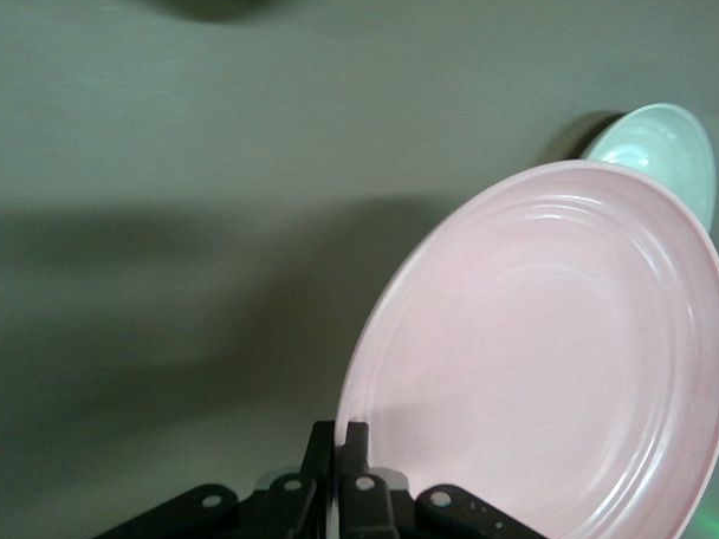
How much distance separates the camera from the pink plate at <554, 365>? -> 20.2 centimeters.
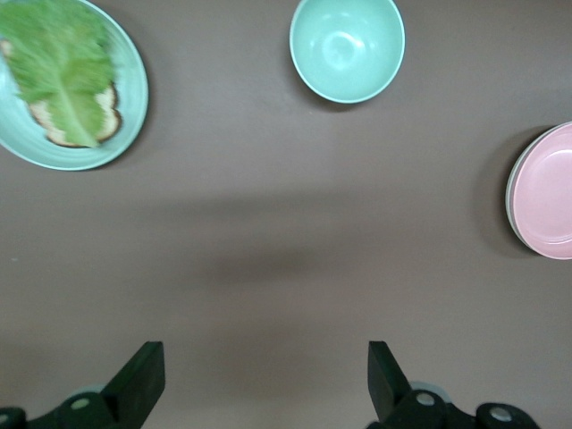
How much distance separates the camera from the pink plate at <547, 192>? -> 50.4 centimeters.
